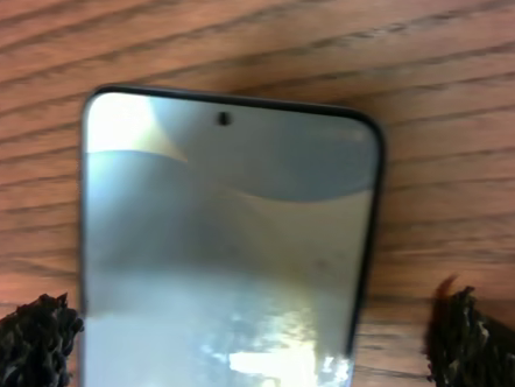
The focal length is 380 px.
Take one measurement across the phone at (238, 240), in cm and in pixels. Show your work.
True size ≈ 7.8 cm
Edges: (82, 237), (370, 244)
Size in the image = sqrt((370 - 82)^2 + (244 - 237)^2) = 288 px
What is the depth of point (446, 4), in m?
0.086
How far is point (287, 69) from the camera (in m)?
0.094
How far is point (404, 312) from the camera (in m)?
0.100
